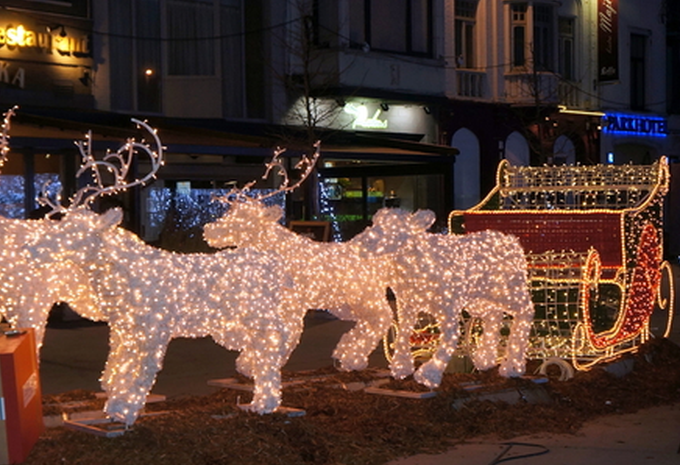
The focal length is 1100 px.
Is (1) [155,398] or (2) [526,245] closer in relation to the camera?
(1) [155,398]

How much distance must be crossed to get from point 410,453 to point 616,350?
3.61m

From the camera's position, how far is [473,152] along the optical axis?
27701 mm

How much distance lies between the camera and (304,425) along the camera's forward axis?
7.09 m

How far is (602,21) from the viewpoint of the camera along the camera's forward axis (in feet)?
101

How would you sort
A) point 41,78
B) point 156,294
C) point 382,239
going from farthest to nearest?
1. point 41,78
2. point 382,239
3. point 156,294

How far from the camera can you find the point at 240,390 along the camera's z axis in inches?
336

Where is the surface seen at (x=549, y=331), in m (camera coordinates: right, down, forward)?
(1.83, 0.86, 9.66)

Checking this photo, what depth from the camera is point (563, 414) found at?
8.16 metres

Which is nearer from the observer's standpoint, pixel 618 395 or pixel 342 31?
pixel 618 395

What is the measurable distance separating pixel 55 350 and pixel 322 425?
5.43 meters

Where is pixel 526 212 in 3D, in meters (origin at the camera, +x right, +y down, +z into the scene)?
(1.74, -0.18, 10.35)

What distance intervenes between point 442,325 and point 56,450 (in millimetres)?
3159

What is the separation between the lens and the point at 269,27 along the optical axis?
22555 millimetres

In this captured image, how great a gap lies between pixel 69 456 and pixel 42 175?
12.3 metres

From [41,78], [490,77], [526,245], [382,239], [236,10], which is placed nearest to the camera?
[382,239]

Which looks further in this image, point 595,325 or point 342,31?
point 342,31

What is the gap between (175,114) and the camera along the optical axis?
69.4 ft

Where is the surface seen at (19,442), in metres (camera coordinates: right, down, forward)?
(-1.89, 1.24, 6.42)

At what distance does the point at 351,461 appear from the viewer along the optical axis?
265 inches

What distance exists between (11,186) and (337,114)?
8.07 meters

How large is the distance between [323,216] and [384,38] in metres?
4.45

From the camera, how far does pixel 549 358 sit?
9.24 meters
